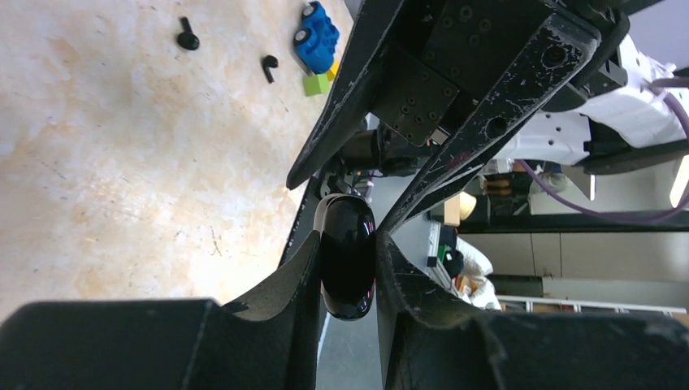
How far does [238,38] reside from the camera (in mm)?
382

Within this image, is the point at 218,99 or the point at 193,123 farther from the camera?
the point at 218,99

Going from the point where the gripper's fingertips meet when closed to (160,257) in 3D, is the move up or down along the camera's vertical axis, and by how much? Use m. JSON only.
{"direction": "down", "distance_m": 0.033}

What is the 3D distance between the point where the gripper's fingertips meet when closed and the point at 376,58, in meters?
0.08

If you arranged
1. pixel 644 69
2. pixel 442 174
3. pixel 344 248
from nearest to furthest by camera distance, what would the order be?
pixel 344 248 → pixel 442 174 → pixel 644 69

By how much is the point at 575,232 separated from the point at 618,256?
48.4 centimetres

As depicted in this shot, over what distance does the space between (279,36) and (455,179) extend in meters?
0.35

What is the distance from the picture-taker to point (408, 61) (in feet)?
0.58

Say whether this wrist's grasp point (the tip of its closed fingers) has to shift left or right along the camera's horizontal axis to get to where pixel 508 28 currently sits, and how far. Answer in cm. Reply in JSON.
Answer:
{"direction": "right", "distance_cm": 6.6}

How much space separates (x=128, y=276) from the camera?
26.8 cm

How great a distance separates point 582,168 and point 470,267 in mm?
3144

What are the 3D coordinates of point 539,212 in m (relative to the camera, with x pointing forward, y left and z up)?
(4.249, -2.299, -0.211)

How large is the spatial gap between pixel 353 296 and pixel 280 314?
0.08 meters

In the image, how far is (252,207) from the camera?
38.7 cm

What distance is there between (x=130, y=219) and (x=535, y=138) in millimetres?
444

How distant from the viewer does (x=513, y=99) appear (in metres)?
0.14

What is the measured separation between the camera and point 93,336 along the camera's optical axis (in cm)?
3.1

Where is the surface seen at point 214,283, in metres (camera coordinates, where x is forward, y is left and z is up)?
(0.338, 0.131, -0.086)

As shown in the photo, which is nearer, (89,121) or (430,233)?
(89,121)

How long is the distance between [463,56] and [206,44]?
0.918ft

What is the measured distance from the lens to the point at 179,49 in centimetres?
31.8

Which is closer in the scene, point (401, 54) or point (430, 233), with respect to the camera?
point (401, 54)

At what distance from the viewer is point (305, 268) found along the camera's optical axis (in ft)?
0.33

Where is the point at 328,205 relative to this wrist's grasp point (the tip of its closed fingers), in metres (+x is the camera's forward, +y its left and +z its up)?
(0.002, 0.009, 0.015)

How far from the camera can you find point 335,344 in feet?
1.67

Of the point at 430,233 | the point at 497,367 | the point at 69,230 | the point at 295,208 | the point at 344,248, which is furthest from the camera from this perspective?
the point at 430,233

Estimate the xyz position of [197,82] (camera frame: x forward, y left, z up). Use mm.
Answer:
(333, 145, 107)
